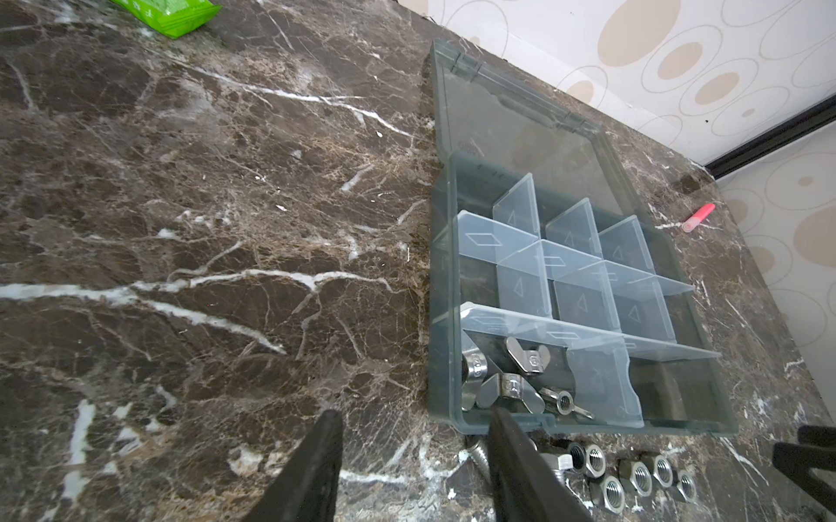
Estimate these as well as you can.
If this image is rotated 90 degrees clockwise, would the green packet at (172,17) end up above or below the gripper?
above
Would tapping the green packet at (172,17) from the right move it closer to the middle of the image?
no
